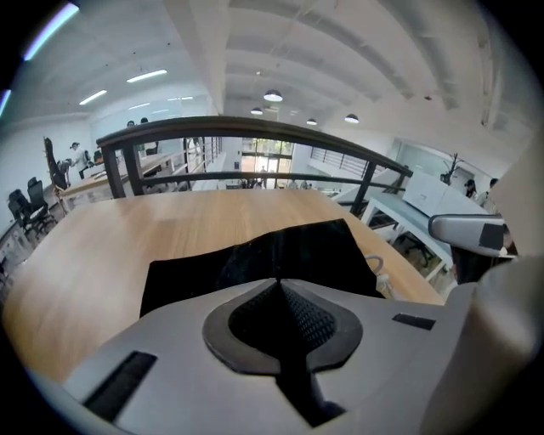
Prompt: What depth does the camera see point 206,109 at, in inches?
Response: It's about 127.5in away.

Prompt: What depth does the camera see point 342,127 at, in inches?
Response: It's about 183.3in away.

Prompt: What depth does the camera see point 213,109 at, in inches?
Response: It's about 139.9in away.

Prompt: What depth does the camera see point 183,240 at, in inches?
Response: It's about 8.8in away.

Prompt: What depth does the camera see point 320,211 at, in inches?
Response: It's about 15.9in away.

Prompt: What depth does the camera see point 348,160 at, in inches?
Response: It's about 197.4in away.

